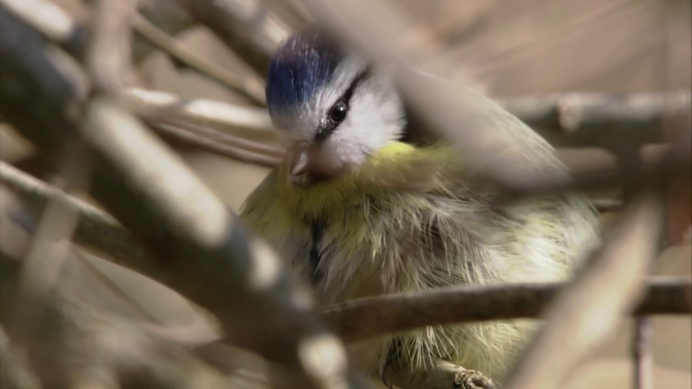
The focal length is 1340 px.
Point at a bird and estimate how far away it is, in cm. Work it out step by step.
Location: (403, 204)
Edges: (268, 91), (536, 323)
Apparent span = sqrt((536 - 268)**2 + (323 - 91)**2) = 354 px
Physical span ~ 6.2 cm
Distance from the camera = focal length * physical span / apparent span = 1340 * 6.2 / 354 = 23.5 cm
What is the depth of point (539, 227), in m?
0.238
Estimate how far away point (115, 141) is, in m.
0.155
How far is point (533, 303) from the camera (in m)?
0.159
